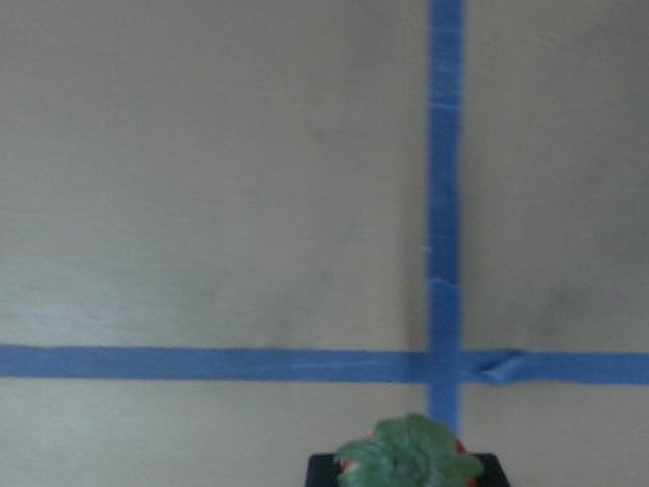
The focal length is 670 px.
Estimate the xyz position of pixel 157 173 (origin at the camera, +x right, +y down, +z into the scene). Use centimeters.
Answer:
(-4.8, -2.0, 19.3)

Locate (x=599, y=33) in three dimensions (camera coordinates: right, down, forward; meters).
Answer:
(0.078, -0.059, 0.186)

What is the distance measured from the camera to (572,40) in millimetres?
187

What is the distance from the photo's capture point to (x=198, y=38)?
0.189 meters

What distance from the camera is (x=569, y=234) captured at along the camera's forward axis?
19.3 cm

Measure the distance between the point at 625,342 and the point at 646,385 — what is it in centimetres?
1.5

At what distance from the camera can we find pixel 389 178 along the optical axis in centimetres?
19.2

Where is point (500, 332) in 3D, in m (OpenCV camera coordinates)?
(0.052, 0.027, 0.196)

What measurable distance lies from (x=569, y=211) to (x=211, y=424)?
0.124 metres

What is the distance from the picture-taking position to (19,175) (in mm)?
194

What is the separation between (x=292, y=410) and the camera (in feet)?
0.658

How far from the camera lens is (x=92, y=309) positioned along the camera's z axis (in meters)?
0.198

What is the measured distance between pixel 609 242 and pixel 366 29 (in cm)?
9.3

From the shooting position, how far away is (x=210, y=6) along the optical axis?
0.616ft

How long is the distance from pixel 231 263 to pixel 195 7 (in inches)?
2.84

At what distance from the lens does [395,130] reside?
0.191 metres

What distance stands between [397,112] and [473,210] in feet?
0.117

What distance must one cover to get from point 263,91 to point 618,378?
0.135 meters
